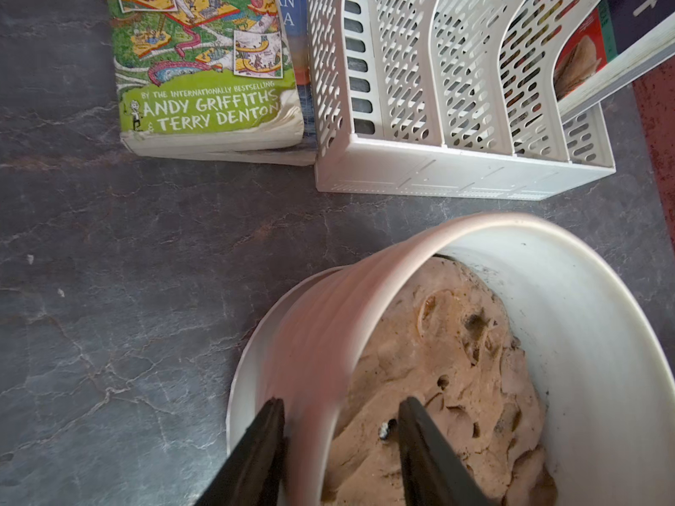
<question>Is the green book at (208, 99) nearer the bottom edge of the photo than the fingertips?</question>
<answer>no</answer>
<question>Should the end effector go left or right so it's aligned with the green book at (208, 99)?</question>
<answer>left</answer>
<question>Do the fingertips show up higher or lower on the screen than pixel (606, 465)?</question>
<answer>higher</answer>
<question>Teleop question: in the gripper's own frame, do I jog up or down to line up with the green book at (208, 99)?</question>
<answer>up</answer>
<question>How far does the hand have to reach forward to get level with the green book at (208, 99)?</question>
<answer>roughly 18.0cm</answer>
